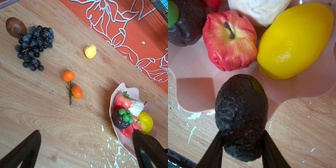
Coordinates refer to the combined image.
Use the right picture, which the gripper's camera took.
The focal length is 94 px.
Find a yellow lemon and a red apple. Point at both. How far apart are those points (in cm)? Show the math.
Yellow lemon: pixel (296, 42), depth ≈ 8.9 cm
Red apple: pixel (229, 40), depth ≈ 10.1 cm
Gap across the image ≈ 6.5 cm
Depth gap = 10.1 − 8.9 = 1.2 cm
Straight-line distance = √(gap across the image² + depth gap²) = √(6.5² + 1.2²) = 6.6 cm
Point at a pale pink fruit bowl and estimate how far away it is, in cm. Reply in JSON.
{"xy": [192, 88], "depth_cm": 13.6}
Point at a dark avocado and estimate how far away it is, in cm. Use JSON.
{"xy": [241, 114], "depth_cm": 7.8}
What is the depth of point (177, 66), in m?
0.138
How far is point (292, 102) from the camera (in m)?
0.183
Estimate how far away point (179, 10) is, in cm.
9.0
